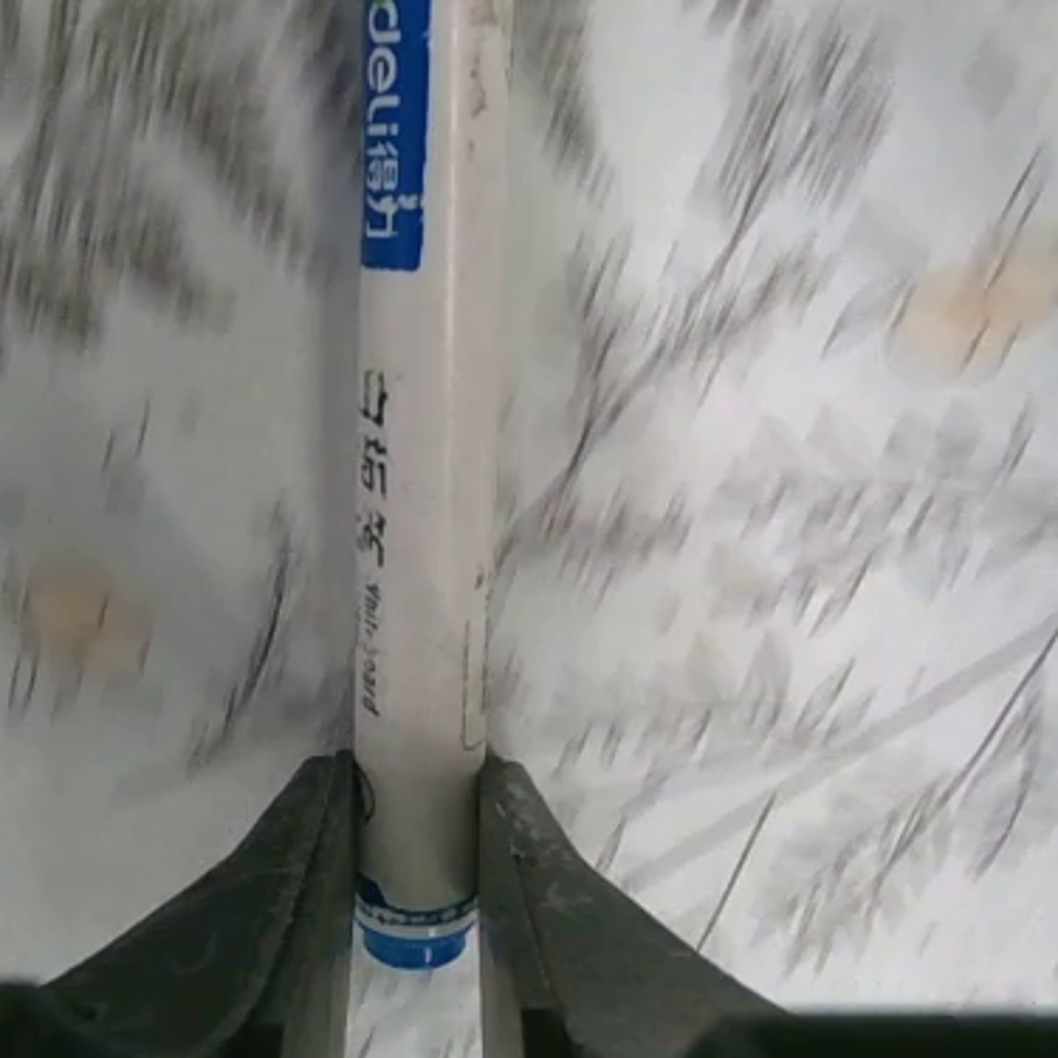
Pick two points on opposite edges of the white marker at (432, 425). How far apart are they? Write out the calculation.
Actual span: about 1.5 cm
Opposite edges: (357, 423), (498, 428)
Span in pixels = sqrt((498 - 357)^2 + (428 - 423)^2) = 141 px
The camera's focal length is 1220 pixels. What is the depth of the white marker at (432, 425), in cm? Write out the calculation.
Distance = focal length * actual span / span in pixels = 1220 * 1.5 / 141 = 13.0 cm
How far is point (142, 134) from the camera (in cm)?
12.9
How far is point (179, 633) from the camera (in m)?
0.147
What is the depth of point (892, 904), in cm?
15.6
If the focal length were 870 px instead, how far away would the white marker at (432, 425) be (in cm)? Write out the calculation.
Distance = focal length * actual span / span in pixels = 870 * 1.5 / 141 = 9.3 cm
